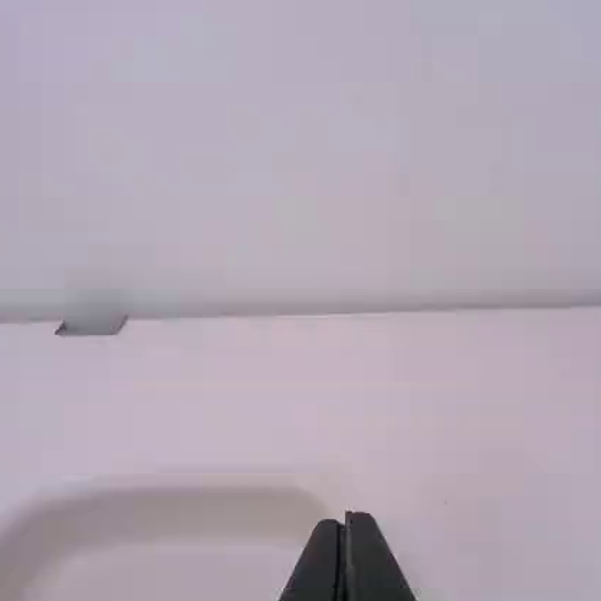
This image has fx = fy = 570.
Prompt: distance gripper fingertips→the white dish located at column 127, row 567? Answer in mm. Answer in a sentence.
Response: The white dish located at column 127, row 567 lies roughly 269 mm from the fingertips.

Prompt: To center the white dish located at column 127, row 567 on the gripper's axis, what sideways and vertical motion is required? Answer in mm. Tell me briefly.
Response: Go 123 mm to the left and 179 mm down.

